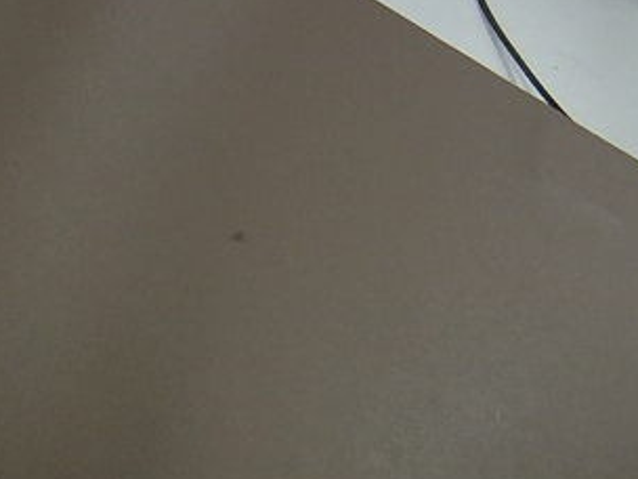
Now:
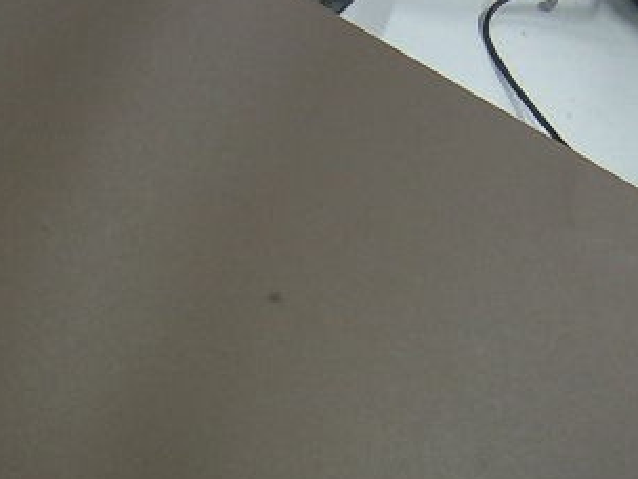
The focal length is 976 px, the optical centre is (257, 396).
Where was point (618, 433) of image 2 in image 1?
[567, 376]
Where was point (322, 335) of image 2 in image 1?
[283, 274]
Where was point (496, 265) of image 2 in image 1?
[458, 212]
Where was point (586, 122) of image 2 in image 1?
[573, 75]
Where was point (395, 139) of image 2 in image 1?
[366, 87]
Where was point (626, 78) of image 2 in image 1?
[616, 32]
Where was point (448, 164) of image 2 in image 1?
[416, 113]
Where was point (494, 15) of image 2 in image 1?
out of view
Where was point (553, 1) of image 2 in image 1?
out of view
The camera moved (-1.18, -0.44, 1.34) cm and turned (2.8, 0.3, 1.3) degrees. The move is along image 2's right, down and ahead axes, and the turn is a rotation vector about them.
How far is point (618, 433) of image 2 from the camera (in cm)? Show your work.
Same point in image 1: (567, 376)
Lens distortion: small
With the camera's turn undone = (567, 376) rotated by (-2.8, -0.3, -1.3) degrees = (561, 417)
Parallax in x = 561 - 618 = -57 px
Pixels from centre = 561 - 257 = 304 px
Depth = (focal length × move right - pixels from centre × move ahead) / parallax = (976 × (-1.18) - 304 × 1.34) / (-57) = (-1151.68 - 407.36) / (-57) = -1559.04 / (-57) = 27.4 cm
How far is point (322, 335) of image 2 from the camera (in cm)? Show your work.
Same point in image 1: (283, 274)
Lens distortion: small
With the camera's turn undone = (283, 274) rotated by (-2.8, -0.3, -1.3) degrees = (276, 322)
Parallax in x = 276 - 322 = -46 px
Pixels from centre = 276 - 257 = 19 px
Depth = (focal length × move right - pixels from centre × move ahead) / parallax = (976 × (-1.18) - 19 × 1.34) / (-46) = (-1151.68 - 25.46) / (-46) = -1177.14 / (-46) = 25.6 cm
